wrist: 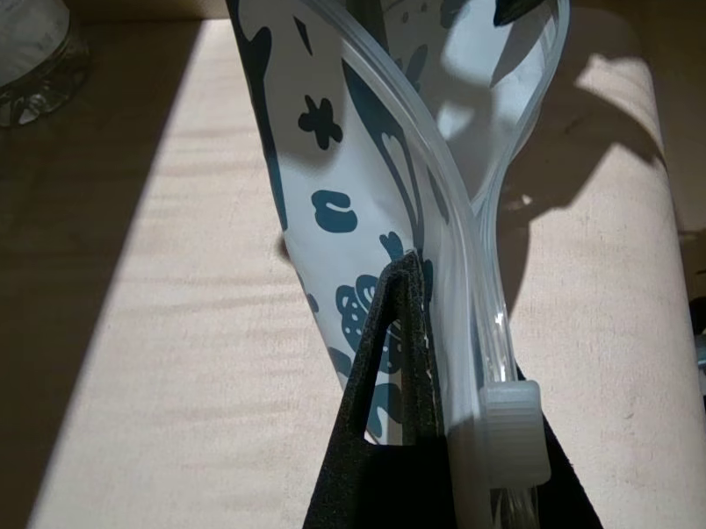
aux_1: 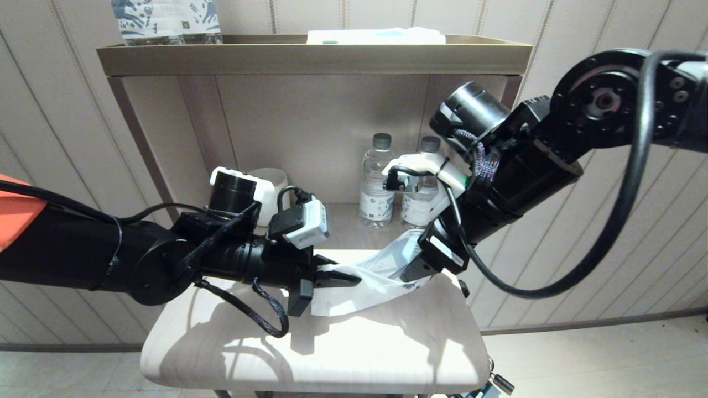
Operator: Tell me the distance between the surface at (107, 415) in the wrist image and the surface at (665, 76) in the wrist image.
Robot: ~130.4 cm
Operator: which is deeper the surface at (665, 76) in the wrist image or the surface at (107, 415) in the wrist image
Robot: The surface at (665, 76) in the wrist image
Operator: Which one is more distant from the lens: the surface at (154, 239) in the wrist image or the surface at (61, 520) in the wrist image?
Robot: The surface at (154, 239) in the wrist image
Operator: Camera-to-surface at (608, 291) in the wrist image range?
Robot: ~18.5 cm
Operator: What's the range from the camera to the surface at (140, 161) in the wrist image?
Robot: ~24.7 cm
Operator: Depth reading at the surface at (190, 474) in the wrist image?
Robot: ~17.6 cm
